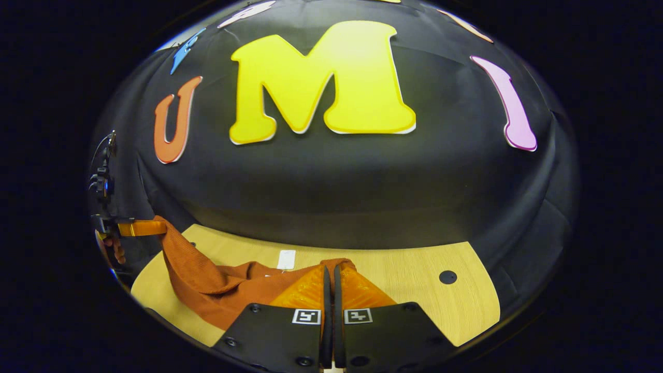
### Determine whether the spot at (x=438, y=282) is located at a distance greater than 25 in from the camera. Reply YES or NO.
NO

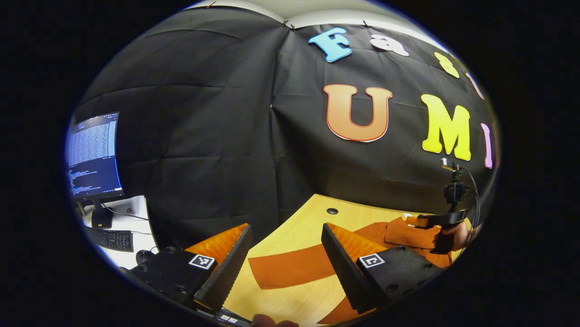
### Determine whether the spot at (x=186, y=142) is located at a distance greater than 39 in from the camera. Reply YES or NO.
NO

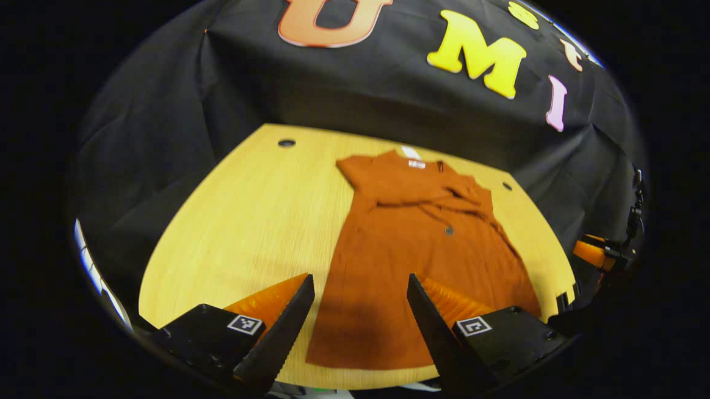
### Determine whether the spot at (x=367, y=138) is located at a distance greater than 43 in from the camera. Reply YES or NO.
NO

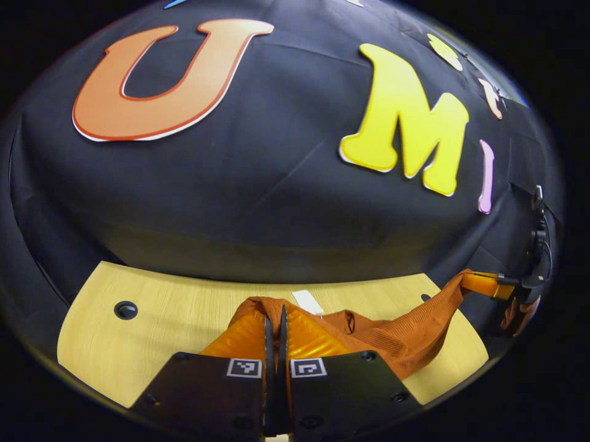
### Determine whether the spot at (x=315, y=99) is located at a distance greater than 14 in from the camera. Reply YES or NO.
NO

